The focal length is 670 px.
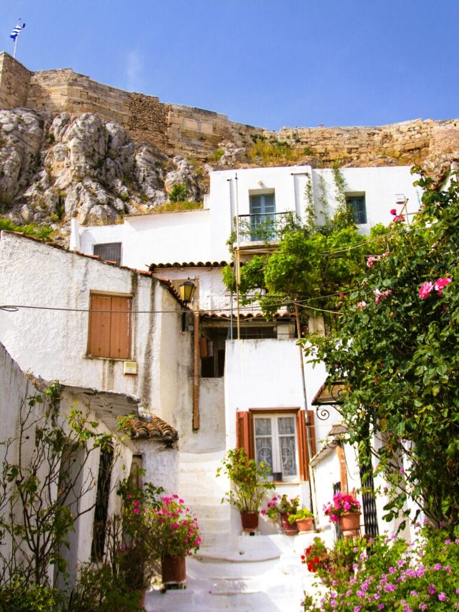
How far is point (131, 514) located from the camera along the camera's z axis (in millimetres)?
9242

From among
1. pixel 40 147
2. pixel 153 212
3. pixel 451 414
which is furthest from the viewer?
pixel 40 147

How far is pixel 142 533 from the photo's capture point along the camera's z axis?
9.20 metres

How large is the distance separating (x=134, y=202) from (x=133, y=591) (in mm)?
23190

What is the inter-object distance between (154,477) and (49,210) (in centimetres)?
2001

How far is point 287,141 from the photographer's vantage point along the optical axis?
121 feet

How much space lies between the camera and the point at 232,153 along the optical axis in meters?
36.1

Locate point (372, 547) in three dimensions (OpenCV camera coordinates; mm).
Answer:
(1435, 2424, 6734)

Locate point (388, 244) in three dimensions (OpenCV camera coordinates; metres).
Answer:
(1.86, -0.72, 7.88)

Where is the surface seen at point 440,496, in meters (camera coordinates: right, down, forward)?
(2.01, 1.81, 6.38)

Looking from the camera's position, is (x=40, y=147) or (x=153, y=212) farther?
(x=40, y=147)

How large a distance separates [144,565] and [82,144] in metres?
26.4

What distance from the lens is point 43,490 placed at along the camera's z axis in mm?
6926

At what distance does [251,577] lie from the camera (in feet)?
33.8

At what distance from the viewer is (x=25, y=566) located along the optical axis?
20.8 feet

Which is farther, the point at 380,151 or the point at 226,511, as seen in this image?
the point at 380,151

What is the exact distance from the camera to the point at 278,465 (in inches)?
522

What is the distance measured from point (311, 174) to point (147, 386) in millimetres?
11782

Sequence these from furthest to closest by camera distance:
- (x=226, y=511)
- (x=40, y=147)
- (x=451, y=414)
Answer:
(x=40, y=147) > (x=226, y=511) > (x=451, y=414)

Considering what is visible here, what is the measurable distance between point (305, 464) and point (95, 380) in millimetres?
4582

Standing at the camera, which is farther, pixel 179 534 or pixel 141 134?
pixel 141 134

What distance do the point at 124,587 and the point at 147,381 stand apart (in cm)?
655

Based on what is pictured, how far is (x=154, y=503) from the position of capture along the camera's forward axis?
1013cm
